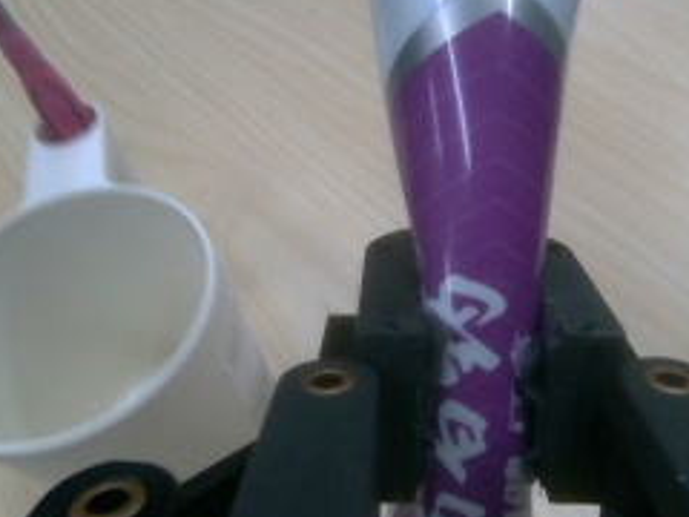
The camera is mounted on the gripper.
Pixel [119, 53] closer than 90 centimeters to the lens? Write 1 for yes and 0 for no.
=> 1
Is pixel [655, 30] more than 20 centimeters from where the picture was taken? Write 1 for yes and 0 for no.
=> 1
What distance is pixel [472, 455] from the camera at?
=> 7.9 centimeters.
Tell me if pixel [113, 213] is farther away than pixel [621, 234]. Write 1 for yes and 0 for no.
=> 0
If I drew a straight line from pixel [687, 18] to pixel [119, 53], how long would it be?
=> 34.3 centimeters.
I'd like the distance from the camera to pixel [687, 18].
=> 34.4 centimeters.
Depth to pixel [618, 351], please.
=> 7.3 centimeters.
